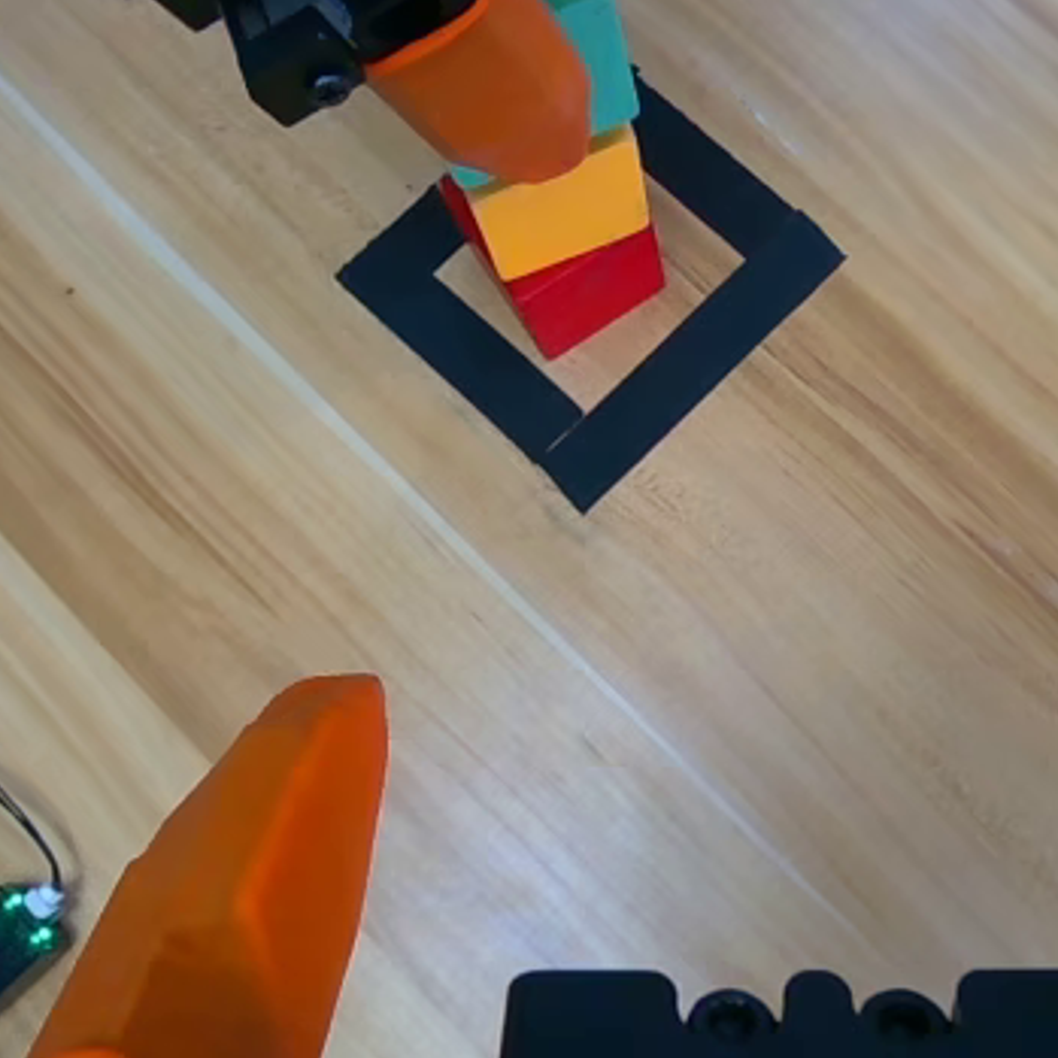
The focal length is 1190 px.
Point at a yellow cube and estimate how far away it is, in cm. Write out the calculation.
Position in the image: (538, 225)
Edge pixels: (482, 238), (645, 173)
Span in the image = √((645 − 482)² + (238 − 173)²) = 175 px
Physical span ≈ 4.0 cm
Depth = focal length × physical span / span in the image = 1190 × 4.0 / 175 = 27.2 cm
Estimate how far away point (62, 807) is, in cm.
32.3
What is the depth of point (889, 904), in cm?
30.6
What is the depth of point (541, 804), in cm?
31.6
